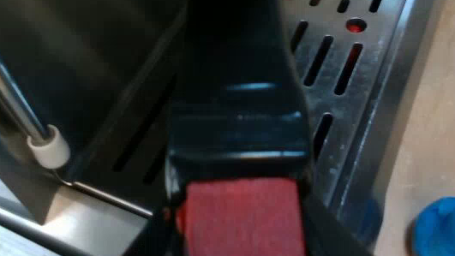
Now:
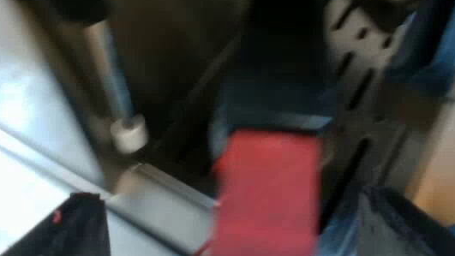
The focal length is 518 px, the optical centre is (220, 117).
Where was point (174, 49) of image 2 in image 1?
[90, 42]
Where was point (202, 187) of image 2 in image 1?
[148, 199]
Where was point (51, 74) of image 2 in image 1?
out of view
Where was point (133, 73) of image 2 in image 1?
[37, 76]
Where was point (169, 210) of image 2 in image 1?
[111, 231]
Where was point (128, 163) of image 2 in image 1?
[55, 184]
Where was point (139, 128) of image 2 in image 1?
[55, 141]
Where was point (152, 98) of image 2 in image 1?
[72, 103]
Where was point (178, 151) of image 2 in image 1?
[116, 161]
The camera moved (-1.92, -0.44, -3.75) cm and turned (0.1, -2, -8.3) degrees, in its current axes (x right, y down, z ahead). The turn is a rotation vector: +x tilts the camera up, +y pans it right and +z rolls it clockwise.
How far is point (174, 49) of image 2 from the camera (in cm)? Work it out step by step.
In image 1: (90, 42)
Lens distortion: small
Without the rotation = (90, 42) rotated by (-0.1, 2, 8.3) degrees = (121, 27)
Parallax in x = 121 - 174 = -53 px
Pixels from centre = 121 - 220 = -99 px
Depth = (focal length * move right - pixels from centre * move ahead) / parallax = (518 * (-1.92) - (-99) * (-3.75)) / (-53) = (-994.56 - 371.25) / (-53) = -1365.81 / (-53) = 25.8 cm
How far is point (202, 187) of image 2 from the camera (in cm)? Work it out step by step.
In image 1: (148, 199)
Lens distortion: small
Without the rotation = (148, 199) rotated by (-0.1, 2, 8.3) degrees = (155, 190)
Parallax in x = 155 - 202 = -47 px
Pixels from centre = 155 - 220 = -65 px
Depth = (focal length * move right - pixels from centre * move ahead) / parallax = (518 * (-1.92) - (-65) * (-3.75)) / (-47) = (-994.56 - 243.75) / (-47) = -1238.31 / (-47) = 26.3 cm
